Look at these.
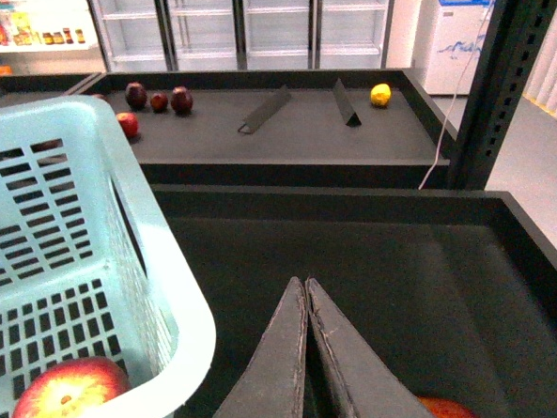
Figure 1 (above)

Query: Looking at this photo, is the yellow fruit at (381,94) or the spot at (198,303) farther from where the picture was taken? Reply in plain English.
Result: The yellow fruit at (381,94) is further.
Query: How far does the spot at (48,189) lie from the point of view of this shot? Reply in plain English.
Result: It's 0.330 metres away.
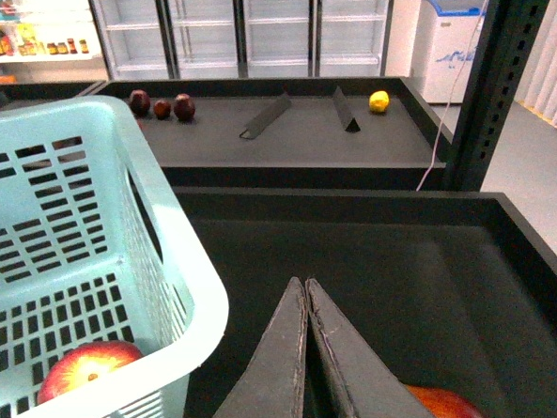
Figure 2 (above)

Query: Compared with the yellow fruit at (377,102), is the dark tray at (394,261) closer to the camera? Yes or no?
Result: yes
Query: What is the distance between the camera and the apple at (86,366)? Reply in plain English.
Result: It's about 0.280 metres away.
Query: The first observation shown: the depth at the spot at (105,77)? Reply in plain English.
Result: I'd say 1.385 metres.
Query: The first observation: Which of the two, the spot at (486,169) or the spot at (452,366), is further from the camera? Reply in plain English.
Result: It's the spot at (486,169).
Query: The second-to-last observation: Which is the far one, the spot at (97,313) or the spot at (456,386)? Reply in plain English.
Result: That's the spot at (456,386).
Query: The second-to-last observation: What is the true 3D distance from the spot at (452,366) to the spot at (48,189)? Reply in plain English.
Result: 0.538 metres or so.
